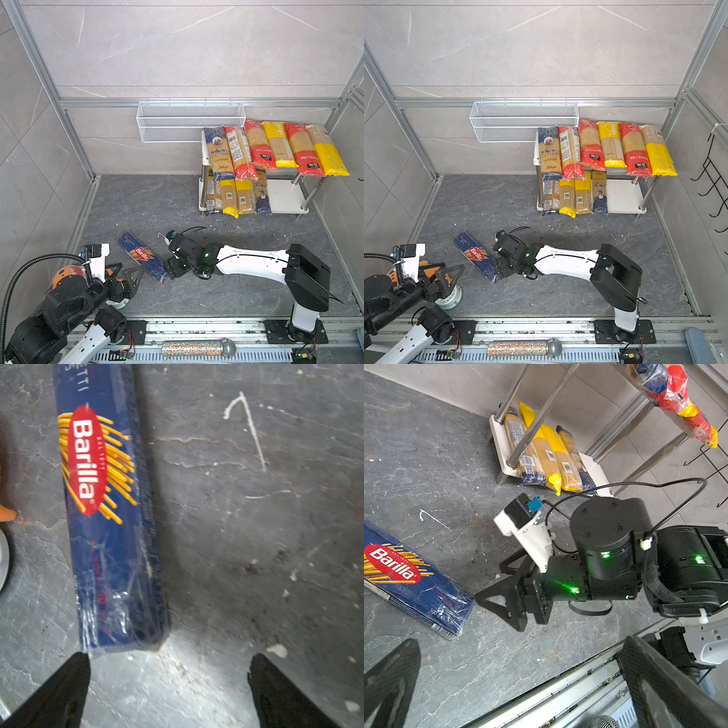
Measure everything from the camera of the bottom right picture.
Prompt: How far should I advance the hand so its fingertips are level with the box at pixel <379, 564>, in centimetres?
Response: 17.8 centimetres.

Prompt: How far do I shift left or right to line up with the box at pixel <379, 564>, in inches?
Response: 7.6 inches left.

